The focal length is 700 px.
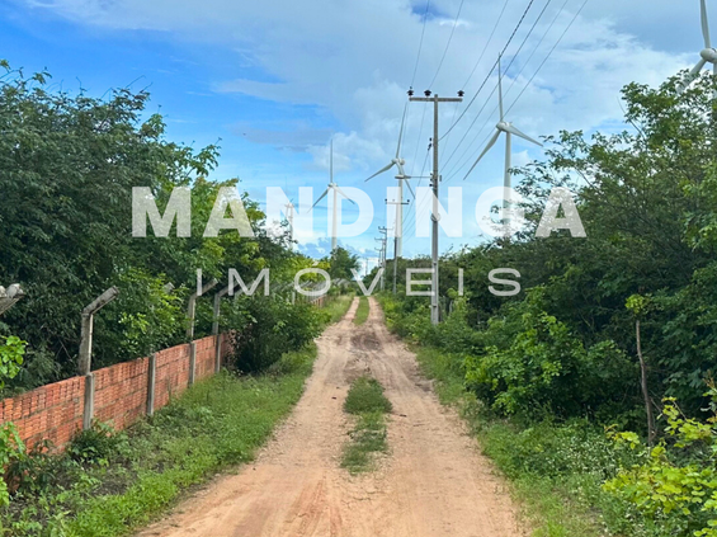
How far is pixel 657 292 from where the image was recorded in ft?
31.6

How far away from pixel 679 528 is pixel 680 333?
15.0ft

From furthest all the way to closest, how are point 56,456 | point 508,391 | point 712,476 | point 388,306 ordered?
1. point 388,306
2. point 508,391
3. point 56,456
4. point 712,476

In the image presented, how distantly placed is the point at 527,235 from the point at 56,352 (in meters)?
9.47

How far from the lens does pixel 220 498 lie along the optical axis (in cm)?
750

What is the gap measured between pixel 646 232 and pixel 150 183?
6957 millimetres

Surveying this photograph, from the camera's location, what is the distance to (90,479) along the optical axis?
6.95 m

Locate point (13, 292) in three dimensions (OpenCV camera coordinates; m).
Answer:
(-2.84, 0.20, 5.77)

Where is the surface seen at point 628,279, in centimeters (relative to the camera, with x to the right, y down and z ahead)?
(404, 17, 1048)

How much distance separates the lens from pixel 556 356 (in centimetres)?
1086

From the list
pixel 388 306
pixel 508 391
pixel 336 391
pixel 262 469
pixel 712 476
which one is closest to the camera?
pixel 712 476

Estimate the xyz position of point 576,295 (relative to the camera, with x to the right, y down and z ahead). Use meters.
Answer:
(3.76, 0.46, 12.07)

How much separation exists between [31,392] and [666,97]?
11.0 m

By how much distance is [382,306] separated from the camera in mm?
53748

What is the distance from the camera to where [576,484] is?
764 centimetres

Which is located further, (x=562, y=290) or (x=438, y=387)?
(x=438, y=387)

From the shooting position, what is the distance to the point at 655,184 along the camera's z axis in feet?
32.0

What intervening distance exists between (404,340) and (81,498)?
2276cm

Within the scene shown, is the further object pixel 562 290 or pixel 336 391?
pixel 336 391

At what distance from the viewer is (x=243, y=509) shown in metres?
7.11

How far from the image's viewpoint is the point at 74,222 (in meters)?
7.49

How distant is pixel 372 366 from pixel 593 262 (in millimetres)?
10137
